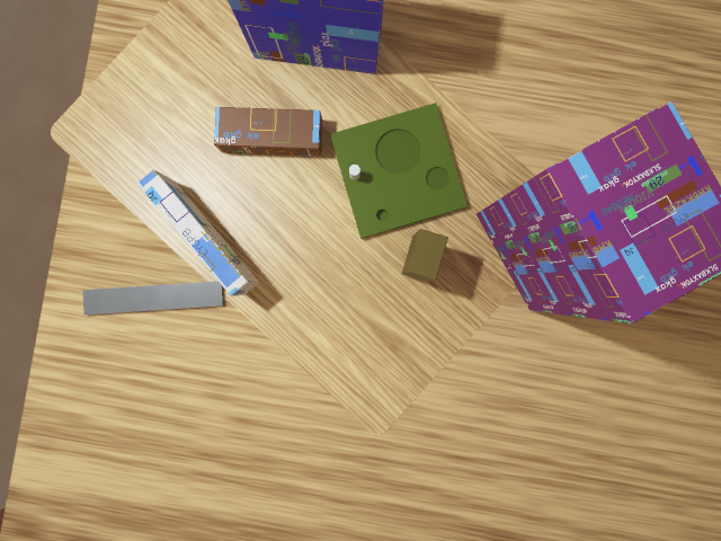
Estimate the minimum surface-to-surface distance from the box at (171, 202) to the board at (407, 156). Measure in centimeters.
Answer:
approx. 12.3 cm
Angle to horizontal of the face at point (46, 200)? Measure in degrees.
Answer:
approx. 90 degrees
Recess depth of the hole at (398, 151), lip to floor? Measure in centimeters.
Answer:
approx. 0.4 cm
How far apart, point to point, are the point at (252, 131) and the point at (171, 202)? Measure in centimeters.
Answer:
approx. 11.5 cm
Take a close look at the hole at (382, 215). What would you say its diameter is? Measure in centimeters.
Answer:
approx. 1.3 cm
